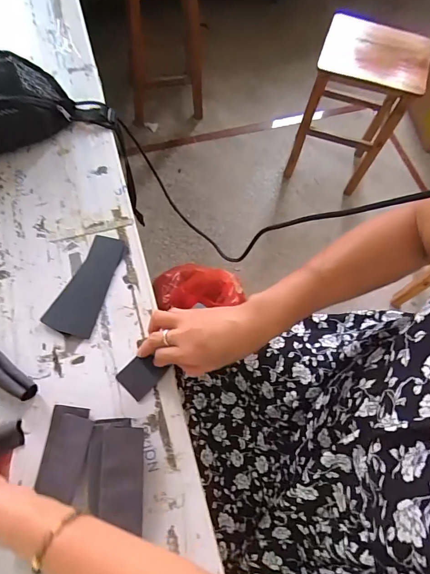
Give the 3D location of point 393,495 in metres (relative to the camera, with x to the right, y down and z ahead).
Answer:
(0.124, 0.148, 0.248)

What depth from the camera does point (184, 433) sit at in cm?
43.0

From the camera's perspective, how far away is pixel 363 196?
1.596 metres

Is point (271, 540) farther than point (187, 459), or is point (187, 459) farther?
point (271, 540)

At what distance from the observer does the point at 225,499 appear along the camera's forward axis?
62.8cm

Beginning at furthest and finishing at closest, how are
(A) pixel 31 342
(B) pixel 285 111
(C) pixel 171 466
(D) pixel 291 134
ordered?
(B) pixel 285 111 → (D) pixel 291 134 → (A) pixel 31 342 → (C) pixel 171 466

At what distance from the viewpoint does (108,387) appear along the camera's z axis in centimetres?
44.2

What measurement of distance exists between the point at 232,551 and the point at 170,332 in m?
0.443

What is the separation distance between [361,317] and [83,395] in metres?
0.454

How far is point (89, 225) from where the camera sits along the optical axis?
1.754 ft

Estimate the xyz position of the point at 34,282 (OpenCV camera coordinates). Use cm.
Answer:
(-25.1, -0.2, 49.3)

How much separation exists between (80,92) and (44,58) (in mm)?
115

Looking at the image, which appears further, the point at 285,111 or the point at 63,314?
the point at 285,111

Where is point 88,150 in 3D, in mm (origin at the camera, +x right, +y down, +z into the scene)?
(-204, -211, 592)

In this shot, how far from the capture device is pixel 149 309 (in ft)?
1.606

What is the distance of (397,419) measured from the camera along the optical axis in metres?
0.271

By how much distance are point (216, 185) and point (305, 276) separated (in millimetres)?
1158

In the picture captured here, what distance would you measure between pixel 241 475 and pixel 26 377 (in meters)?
0.424

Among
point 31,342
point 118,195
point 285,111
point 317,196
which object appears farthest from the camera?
point 285,111

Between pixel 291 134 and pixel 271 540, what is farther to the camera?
pixel 291 134

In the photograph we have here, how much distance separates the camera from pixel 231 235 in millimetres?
1435

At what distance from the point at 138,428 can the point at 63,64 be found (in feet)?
2.039

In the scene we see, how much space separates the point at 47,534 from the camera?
0.888 feet
